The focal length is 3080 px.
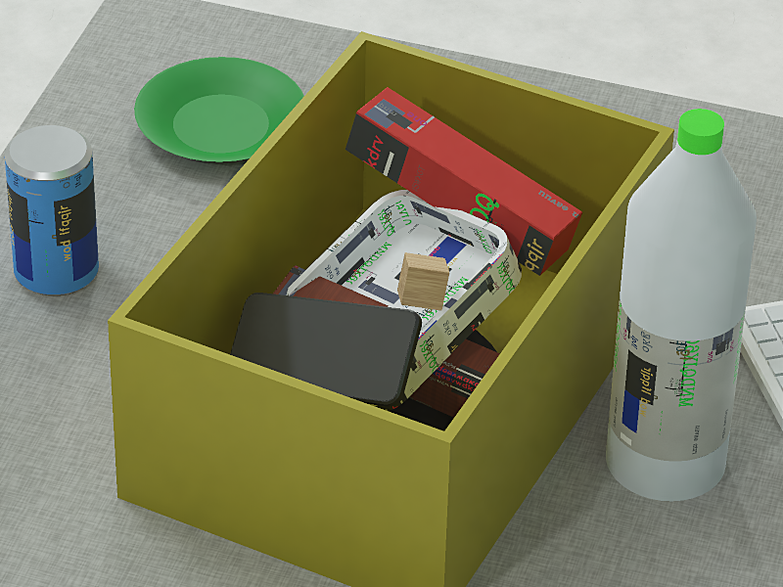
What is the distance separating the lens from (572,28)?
399.4 cm

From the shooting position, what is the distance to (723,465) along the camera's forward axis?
223.6 cm

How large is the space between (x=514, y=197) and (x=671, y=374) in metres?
0.188

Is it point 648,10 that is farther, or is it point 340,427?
point 648,10

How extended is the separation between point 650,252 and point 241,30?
0.670 meters

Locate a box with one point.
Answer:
(462,177)

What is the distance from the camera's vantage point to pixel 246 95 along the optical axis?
2.571 metres

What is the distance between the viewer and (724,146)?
2.540m

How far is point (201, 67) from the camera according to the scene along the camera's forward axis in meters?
2.580

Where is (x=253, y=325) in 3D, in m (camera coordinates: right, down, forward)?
(-0.099, 0.023, 2.210)

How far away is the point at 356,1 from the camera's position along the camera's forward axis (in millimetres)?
4031

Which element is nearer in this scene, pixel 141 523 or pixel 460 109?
pixel 141 523

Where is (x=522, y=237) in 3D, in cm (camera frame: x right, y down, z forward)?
(9.5, -4.1, 223.2)

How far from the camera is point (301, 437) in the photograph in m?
2.084

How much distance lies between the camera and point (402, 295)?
2.178 m

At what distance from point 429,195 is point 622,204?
0.147m

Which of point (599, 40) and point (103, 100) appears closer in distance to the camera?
point (103, 100)

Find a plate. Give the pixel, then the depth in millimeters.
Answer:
[215,108], 2559 millimeters

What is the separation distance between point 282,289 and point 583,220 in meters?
0.255
